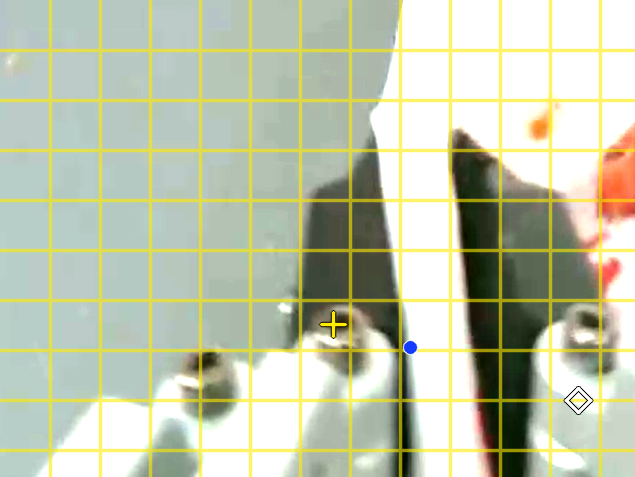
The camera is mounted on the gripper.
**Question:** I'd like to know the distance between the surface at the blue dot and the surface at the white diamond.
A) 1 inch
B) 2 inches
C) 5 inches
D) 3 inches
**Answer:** A

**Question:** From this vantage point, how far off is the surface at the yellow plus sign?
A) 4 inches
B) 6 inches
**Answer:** A

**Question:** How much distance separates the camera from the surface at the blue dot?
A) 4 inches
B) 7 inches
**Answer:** A

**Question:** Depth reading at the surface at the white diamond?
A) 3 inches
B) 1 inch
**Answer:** A

